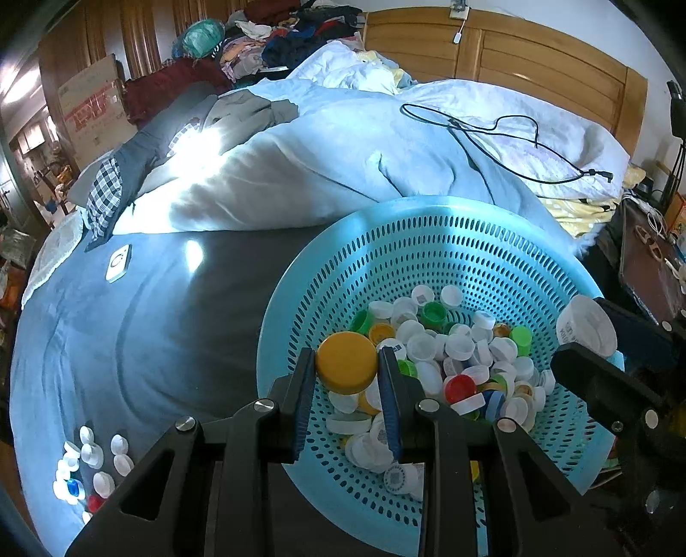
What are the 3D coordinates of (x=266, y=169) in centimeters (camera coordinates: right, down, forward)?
(-15.4, -24.1, 47.1)

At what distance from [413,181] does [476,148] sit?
0.171 m

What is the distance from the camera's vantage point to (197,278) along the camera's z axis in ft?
1.250

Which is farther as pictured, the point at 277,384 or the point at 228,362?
the point at 228,362

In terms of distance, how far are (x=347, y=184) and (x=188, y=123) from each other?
2.025 ft

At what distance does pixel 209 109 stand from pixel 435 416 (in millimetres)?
925

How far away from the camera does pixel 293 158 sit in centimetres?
45.8

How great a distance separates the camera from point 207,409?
248 mm

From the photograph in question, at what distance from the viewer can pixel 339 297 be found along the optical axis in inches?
11.14

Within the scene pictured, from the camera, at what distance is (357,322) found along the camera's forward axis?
29.9 cm

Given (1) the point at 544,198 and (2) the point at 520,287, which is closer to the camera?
(2) the point at 520,287

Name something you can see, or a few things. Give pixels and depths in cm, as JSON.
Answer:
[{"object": "yellow cap", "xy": [346, 362], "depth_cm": 11.0}, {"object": "large turquoise perforated basket", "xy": [429, 257], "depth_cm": 32.1}, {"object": "blue bedspread", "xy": [129, 343], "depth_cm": 30.3}]

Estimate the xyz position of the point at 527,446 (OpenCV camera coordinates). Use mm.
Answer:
(52, 44, 51)

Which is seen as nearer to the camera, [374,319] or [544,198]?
[374,319]

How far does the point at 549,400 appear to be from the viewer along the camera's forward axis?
20.5cm

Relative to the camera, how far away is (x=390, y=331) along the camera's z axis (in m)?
0.275

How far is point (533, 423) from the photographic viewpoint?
0.632ft

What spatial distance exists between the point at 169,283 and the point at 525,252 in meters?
0.526
